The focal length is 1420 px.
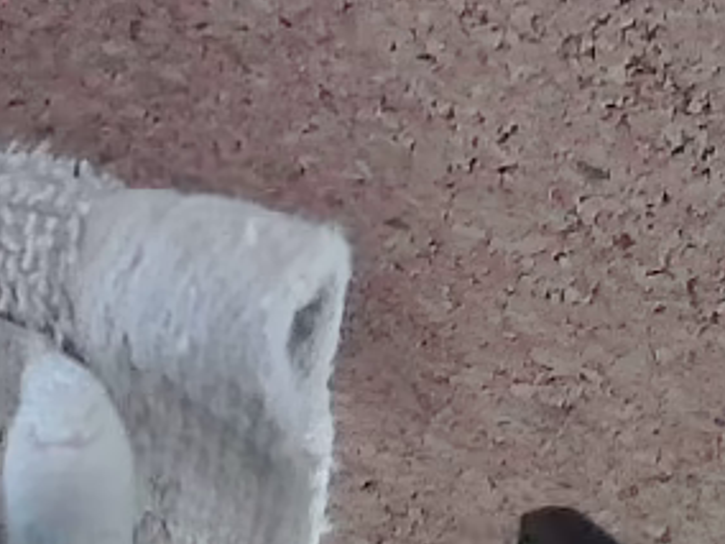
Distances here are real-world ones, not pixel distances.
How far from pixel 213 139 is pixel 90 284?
0.055 ft

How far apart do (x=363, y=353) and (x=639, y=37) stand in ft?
0.115

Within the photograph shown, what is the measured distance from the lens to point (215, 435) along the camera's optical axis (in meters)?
0.108

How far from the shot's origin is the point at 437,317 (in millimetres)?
117

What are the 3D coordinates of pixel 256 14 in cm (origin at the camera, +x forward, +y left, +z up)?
(11.5, 0.9, 2.1)

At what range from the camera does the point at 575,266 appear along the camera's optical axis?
11.5 centimetres

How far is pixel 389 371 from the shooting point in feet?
0.388

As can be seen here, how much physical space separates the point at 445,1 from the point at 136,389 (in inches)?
1.56

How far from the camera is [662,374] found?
0.380 ft

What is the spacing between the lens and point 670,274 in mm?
115

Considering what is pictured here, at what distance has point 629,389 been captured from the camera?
0.382ft

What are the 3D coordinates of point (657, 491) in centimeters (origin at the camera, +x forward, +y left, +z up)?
(11.8, -2.6, -1.9)

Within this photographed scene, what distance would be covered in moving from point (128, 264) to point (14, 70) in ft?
0.073

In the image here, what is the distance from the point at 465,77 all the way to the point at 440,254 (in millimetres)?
15

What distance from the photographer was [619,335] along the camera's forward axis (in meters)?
0.116

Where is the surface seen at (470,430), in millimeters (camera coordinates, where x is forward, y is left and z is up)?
(118, -9, -13)

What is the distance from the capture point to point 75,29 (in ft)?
0.382
